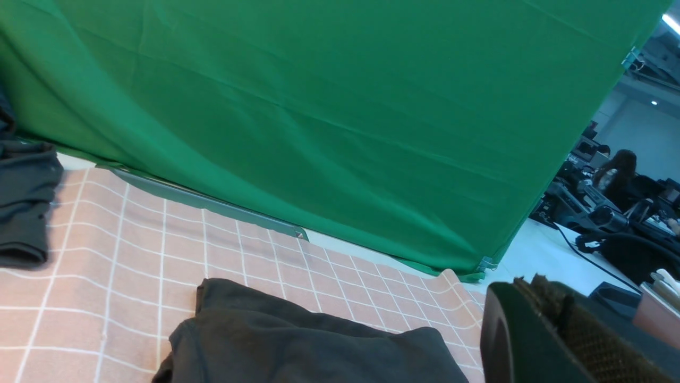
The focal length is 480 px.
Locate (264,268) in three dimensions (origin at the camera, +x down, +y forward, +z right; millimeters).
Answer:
(89, 599, -97)

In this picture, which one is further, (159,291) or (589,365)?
(159,291)

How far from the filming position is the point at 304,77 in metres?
0.64

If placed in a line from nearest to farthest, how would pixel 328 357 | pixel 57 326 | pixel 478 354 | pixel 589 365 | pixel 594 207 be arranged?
pixel 589 365 < pixel 57 326 < pixel 328 357 < pixel 478 354 < pixel 594 207

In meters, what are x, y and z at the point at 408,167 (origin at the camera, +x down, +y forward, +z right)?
(-0.047, 0.764, 0.106)

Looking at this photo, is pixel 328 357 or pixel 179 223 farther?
pixel 179 223

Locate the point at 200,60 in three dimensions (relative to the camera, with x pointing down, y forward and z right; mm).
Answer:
(-168, 593, -175)

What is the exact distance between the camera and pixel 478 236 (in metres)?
0.89

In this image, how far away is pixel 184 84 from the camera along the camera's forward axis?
0.60m

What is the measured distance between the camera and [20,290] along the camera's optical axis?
1.288ft

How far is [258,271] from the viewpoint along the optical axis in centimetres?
58.8

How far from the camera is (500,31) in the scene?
69.6 cm

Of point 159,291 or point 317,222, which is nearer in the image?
point 159,291

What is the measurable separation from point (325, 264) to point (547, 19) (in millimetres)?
486

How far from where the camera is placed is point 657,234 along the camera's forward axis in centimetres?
162.0

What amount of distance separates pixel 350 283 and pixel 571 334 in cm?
59.4

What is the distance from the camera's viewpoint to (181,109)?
0.62 metres

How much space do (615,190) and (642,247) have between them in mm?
360

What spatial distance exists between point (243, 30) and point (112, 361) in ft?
1.31

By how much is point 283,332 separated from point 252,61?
1.142 feet

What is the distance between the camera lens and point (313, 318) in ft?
1.75

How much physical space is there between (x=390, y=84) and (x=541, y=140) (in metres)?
0.31

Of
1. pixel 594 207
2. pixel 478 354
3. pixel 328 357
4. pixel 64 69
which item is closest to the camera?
pixel 328 357
